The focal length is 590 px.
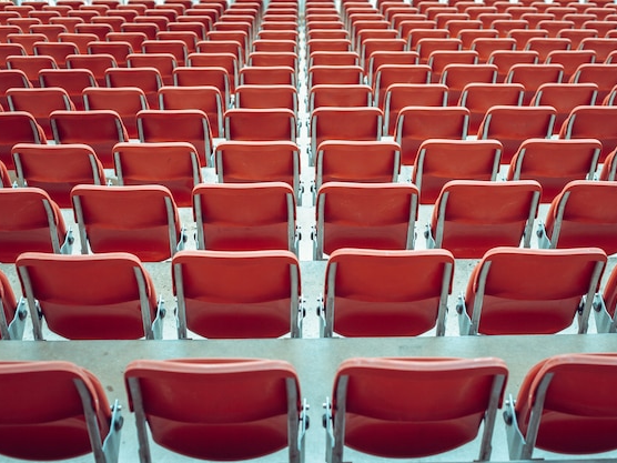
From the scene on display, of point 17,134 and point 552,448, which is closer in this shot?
point 552,448

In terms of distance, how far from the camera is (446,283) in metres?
2.19

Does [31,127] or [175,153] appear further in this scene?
[31,127]

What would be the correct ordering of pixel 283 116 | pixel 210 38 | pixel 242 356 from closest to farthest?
pixel 242 356
pixel 283 116
pixel 210 38

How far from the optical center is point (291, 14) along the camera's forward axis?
26.6 feet

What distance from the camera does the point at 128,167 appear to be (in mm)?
3289

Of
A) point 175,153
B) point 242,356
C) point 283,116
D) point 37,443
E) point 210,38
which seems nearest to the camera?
point 37,443

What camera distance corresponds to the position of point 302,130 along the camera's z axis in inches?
206

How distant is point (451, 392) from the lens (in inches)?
62.3

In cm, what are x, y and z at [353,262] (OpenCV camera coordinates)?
(16, 11, 206)

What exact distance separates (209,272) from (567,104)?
347 centimetres

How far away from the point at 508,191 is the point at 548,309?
57 cm

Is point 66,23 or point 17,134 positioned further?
point 66,23

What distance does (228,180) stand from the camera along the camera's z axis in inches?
132

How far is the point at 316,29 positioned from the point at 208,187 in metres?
4.82

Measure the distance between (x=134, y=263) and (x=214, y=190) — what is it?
64 centimetres

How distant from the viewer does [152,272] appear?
288 cm

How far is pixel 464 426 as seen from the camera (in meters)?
1.75

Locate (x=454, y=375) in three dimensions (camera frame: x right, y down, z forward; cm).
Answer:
(35, 35, 143)

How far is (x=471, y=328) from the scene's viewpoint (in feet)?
7.65

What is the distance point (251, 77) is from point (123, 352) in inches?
126

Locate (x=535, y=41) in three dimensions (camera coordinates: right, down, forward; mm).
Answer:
(2365, -1978, 6108)

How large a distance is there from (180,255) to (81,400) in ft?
1.94
